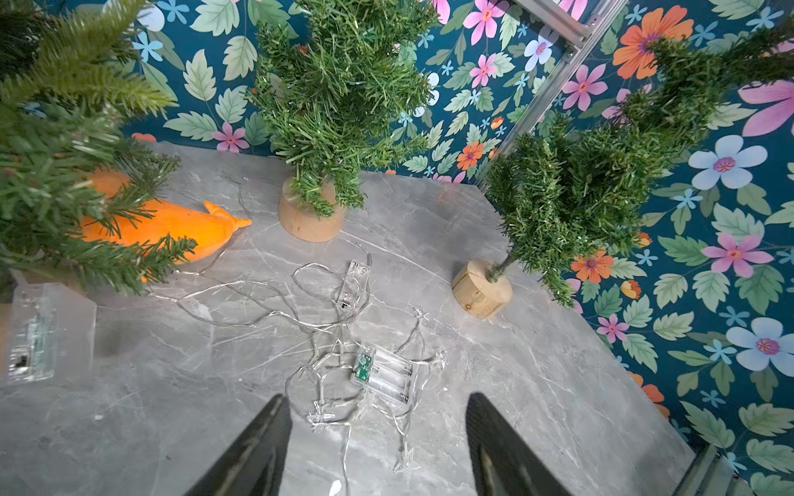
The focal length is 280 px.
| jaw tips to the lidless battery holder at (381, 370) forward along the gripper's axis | 7.6 in |
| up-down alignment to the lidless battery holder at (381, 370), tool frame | 8.1 in down |
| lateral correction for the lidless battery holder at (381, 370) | 0.1 in to the left |
